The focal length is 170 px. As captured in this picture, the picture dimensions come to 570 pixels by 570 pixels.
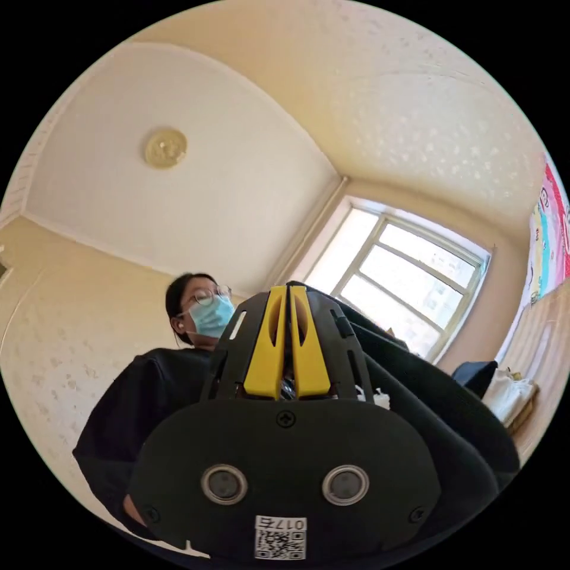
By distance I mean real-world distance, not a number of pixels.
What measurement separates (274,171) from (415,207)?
6.031 feet

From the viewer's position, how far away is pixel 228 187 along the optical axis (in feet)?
5.97

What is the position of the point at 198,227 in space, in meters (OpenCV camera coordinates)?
(-1.163, -0.867, 1.970)

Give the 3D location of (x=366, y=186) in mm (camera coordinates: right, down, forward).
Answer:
(1158, -1497, 1907)

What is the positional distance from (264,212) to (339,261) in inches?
51.61

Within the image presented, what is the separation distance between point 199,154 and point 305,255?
202.9cm

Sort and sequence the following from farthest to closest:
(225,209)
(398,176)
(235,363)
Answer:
(225,209)
(398,176)
(235,363)

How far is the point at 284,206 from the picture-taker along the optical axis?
2269 mm

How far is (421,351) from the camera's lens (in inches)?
49.70

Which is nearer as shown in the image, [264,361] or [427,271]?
[264,361]

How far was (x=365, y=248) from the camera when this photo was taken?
2077mm

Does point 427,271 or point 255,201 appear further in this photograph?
point 255,201

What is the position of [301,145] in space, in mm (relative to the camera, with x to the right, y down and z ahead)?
(227, -2019, 1756)

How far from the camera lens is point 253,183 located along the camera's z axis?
6.238 feet

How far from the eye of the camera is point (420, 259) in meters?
1.55

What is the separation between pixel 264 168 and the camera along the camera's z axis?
5.996 feet

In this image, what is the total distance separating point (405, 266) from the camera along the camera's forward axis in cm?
165.9

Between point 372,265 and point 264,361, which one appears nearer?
point 264,361

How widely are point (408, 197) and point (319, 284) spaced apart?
68.34 inches

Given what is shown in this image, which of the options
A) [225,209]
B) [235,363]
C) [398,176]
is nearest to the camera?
[235,363]

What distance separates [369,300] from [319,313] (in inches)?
82.75

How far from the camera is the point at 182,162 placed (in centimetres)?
138.7

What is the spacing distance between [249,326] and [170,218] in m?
2.41
